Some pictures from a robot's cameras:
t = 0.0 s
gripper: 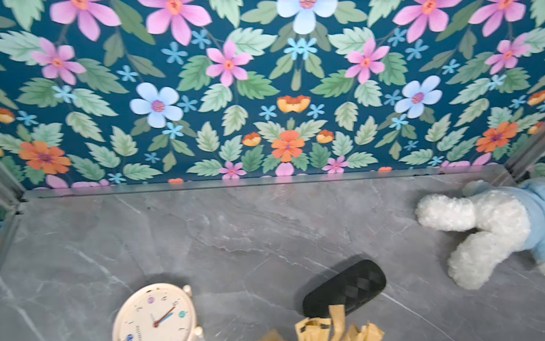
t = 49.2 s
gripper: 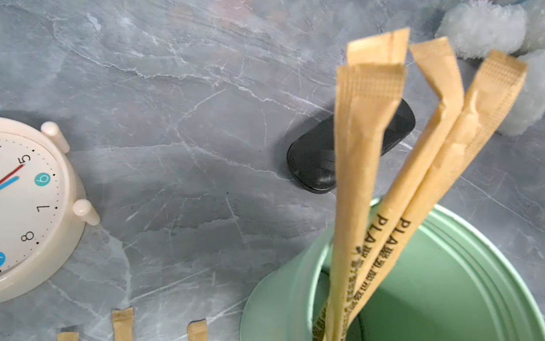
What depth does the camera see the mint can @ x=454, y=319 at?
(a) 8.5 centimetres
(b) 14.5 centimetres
(b)
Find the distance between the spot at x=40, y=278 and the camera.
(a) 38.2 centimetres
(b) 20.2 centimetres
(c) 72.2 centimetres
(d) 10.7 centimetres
(b)
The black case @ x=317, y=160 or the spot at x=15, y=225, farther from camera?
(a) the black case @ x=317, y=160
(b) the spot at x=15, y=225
(a)
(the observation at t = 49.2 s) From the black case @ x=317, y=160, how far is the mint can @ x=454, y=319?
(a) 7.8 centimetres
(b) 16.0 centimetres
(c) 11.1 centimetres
(b)
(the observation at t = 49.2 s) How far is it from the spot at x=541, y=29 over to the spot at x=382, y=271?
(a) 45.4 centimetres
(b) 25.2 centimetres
(a)
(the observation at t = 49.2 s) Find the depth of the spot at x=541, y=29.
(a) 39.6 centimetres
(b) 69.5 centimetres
(a)
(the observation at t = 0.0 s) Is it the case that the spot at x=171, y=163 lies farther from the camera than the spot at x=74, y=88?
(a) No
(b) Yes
(b)
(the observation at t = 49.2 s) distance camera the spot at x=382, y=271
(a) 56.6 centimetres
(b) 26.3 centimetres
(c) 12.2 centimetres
(c)
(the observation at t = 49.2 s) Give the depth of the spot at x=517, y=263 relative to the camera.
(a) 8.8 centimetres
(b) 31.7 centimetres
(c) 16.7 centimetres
(b)
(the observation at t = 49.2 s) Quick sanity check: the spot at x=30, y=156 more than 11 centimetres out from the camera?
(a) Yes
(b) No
(a)
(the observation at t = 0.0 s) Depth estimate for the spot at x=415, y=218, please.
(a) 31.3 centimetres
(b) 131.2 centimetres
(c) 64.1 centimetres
(c)
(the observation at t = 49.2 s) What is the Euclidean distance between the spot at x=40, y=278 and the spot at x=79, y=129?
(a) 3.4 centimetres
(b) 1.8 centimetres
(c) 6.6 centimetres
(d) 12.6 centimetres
(d)
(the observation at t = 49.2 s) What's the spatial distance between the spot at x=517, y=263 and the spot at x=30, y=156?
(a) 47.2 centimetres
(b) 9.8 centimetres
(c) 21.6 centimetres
(a)
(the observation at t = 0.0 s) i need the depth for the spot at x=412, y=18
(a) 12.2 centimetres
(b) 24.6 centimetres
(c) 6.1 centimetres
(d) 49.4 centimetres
(d)
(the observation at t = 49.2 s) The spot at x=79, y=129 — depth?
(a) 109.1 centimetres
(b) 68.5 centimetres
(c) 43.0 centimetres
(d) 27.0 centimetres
(d)
